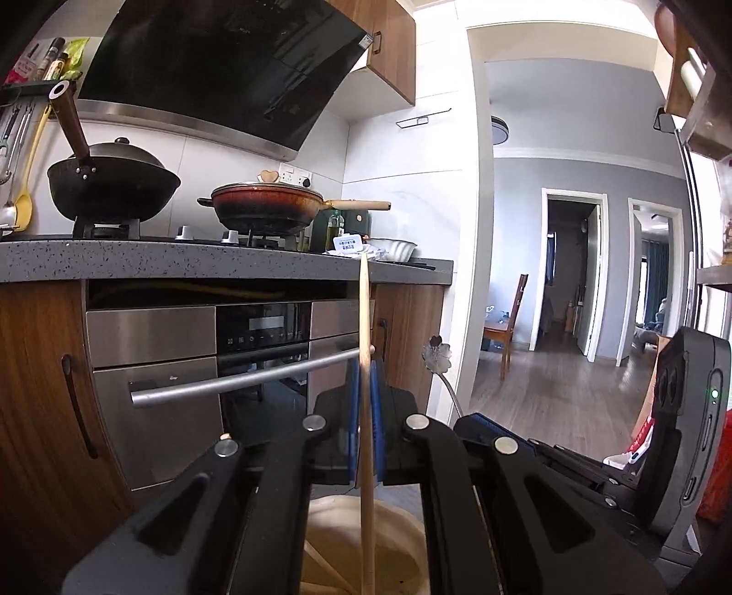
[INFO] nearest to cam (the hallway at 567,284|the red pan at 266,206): The red pan
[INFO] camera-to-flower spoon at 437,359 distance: 7.7 inches
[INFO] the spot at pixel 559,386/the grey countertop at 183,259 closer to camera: The grey countertop at 183,259
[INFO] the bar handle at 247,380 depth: 15.0 inches
